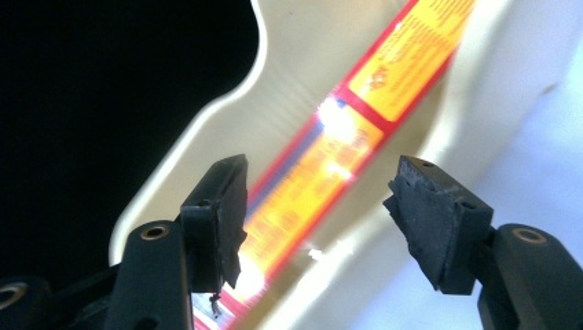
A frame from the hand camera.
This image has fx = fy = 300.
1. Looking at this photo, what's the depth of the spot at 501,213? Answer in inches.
9.1 inches.
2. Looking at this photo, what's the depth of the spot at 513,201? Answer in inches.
9.0 inches.
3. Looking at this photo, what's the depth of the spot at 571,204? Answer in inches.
8.2 inches.
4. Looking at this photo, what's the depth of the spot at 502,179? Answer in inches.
9.4 inches.
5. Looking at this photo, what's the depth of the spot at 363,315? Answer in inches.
10.4 inches.
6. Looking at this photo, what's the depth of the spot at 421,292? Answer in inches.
9.8 inches.
